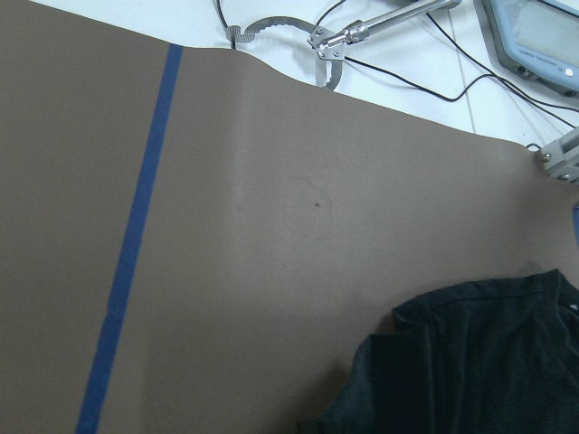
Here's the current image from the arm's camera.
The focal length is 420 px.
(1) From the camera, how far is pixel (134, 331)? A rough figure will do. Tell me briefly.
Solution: Depth: 232 mm.
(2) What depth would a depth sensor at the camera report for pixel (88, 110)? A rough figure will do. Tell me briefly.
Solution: Estimated at 277 mm.
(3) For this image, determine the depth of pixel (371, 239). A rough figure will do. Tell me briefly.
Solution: Looks like 317 mm.
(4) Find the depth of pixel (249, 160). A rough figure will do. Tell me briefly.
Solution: Roughly 306 mm from the viewpoint.
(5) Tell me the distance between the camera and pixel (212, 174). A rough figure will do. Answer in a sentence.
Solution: Pixel (212, 174) sits about 290 mm away.
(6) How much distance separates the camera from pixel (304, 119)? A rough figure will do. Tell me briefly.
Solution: 342 mm or so.
